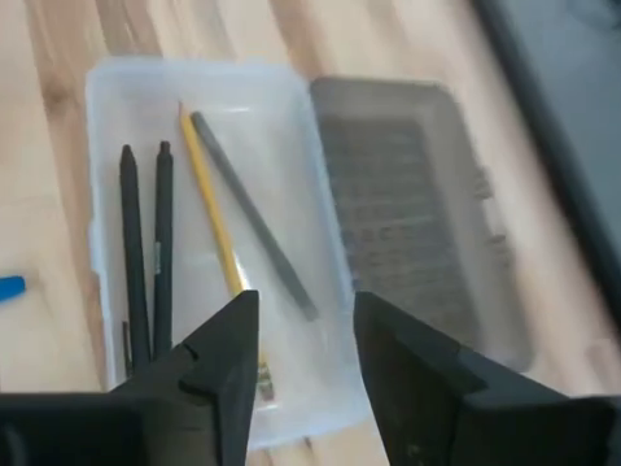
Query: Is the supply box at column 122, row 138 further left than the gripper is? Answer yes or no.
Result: Yes
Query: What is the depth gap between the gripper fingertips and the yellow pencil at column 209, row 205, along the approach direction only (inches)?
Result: 5.9in
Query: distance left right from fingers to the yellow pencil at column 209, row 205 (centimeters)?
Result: 4.7cm left
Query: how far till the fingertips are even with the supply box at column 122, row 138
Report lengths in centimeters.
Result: 16.7cm
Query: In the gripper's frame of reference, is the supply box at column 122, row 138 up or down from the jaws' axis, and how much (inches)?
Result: 0.8in up
